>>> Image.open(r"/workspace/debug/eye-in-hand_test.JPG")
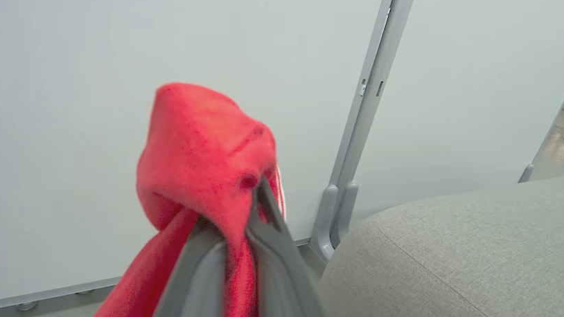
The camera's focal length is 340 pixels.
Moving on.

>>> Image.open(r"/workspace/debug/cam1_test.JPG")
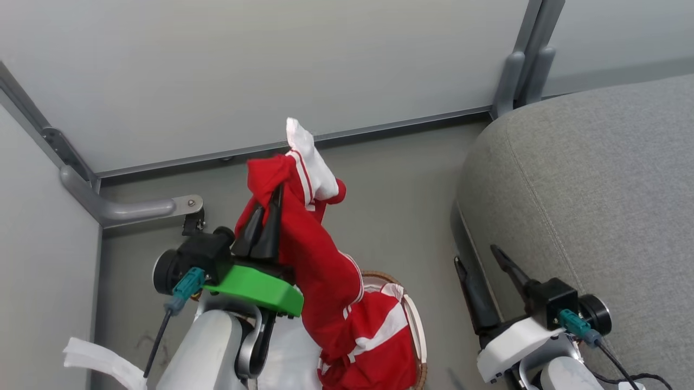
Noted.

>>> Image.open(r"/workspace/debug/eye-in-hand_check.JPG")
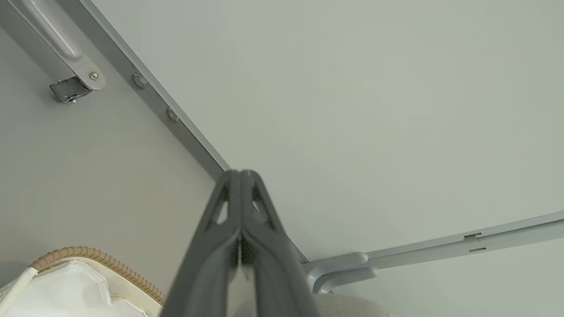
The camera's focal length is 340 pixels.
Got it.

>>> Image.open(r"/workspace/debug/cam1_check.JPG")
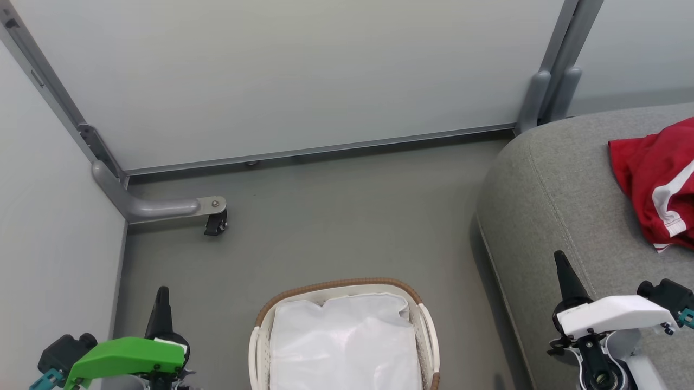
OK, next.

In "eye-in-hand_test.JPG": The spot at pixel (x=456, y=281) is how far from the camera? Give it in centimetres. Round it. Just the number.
45
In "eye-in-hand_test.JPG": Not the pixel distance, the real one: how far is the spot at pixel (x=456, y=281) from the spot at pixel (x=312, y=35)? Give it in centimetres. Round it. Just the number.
45
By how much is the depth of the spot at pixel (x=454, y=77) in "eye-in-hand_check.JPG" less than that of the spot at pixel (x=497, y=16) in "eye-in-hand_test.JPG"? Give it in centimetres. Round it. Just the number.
30
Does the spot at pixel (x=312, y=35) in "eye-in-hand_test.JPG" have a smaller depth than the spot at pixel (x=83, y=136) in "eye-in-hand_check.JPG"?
No
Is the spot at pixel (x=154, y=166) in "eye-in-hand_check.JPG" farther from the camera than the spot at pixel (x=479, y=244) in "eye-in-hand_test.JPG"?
Yes
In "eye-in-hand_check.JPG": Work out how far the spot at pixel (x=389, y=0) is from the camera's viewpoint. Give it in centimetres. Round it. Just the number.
52
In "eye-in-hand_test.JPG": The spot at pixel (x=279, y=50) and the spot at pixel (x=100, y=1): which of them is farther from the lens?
spot at pixel (x=279, y=50)
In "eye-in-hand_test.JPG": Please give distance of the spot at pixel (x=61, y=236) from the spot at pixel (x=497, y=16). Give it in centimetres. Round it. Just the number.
107
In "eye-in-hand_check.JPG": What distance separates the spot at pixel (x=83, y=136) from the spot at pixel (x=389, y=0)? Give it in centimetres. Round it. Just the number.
53
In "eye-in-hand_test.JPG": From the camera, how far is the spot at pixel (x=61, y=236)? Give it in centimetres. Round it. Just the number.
52
